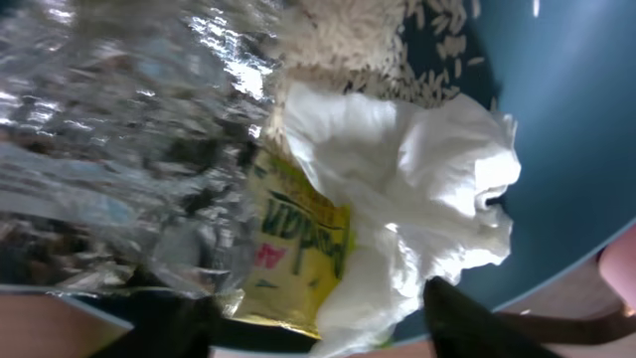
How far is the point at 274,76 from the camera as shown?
9.9cm

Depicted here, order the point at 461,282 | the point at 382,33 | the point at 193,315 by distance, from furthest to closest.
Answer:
1. the point at 461,282
2. the point at 382,33
3. the point at 193,315

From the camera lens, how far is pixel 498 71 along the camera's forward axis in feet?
0.39

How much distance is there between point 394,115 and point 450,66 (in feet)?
0.09

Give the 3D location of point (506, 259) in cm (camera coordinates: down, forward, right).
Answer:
(3.1, 12.4, 7.2)

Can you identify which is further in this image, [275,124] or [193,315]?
[275,124]

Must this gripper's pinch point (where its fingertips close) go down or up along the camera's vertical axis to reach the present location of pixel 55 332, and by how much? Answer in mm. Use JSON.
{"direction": "down", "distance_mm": 39}

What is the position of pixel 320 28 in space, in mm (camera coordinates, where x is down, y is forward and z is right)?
(-46, 98, 0)

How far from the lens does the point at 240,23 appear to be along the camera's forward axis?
3.48 inches

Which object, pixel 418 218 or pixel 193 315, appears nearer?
pixel 193 315

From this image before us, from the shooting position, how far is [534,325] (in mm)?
240

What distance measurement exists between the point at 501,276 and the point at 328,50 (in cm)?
10.5

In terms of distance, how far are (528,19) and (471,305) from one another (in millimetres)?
99

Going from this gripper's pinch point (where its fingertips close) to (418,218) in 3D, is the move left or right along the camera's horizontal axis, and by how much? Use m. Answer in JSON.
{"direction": "right", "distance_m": 0.032}

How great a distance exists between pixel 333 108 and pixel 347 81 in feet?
0.04

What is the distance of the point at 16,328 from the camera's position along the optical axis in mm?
146

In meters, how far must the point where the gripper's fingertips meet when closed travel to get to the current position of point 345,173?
0.04

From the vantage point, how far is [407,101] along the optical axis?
4.53 inches

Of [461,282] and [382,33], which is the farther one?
[461,282]

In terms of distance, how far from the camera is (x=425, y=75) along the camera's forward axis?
11.3 cm

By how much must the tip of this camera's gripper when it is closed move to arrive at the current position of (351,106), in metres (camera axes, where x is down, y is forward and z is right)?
(-0.058, 0.012, 0.011)

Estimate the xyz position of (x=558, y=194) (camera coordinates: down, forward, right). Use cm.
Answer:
(0.6, 12.1, 9.0)

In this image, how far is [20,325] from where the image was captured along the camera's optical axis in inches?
5.71

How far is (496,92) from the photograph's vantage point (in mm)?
123

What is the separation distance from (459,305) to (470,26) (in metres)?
0.09

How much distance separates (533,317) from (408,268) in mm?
202

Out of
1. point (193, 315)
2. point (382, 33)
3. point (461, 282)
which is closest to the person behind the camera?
point (193, 315)
